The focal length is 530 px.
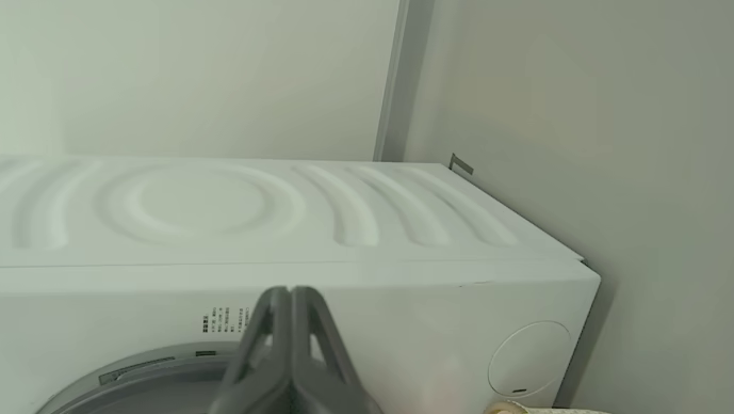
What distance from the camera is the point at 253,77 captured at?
1043 mm

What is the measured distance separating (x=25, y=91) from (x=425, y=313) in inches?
33.67

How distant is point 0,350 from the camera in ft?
1.469

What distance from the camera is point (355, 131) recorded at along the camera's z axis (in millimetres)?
1138

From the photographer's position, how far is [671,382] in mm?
550

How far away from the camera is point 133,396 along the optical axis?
467 millimetres

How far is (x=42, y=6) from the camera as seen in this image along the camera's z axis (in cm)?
89.4

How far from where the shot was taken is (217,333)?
0.501 metres

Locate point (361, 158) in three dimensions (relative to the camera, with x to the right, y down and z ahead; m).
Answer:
(-0.016, -0.101, 1.159)

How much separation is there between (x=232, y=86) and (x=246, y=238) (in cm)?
52.1

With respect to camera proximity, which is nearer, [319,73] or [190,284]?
[190,284]

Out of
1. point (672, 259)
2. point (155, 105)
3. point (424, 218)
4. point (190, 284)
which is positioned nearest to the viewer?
point (190, 284)

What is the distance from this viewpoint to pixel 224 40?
1.007 m

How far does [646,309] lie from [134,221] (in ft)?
1.916

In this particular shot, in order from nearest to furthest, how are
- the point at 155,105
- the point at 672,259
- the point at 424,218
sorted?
the point at 672,259 < the point at 424,218 < the point at 155,105

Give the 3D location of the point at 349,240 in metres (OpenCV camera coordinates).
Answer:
(-0.022, 0.042, 0.660)

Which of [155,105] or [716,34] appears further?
[155,105]

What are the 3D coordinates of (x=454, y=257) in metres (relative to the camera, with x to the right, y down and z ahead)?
(0.099, 0.060, 0.630)

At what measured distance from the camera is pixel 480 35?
3.252 ft

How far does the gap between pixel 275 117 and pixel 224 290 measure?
648 millimetres

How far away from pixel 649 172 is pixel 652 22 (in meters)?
0.160

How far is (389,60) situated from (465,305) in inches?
26.16

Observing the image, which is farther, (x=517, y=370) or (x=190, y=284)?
(x=517, y=370)
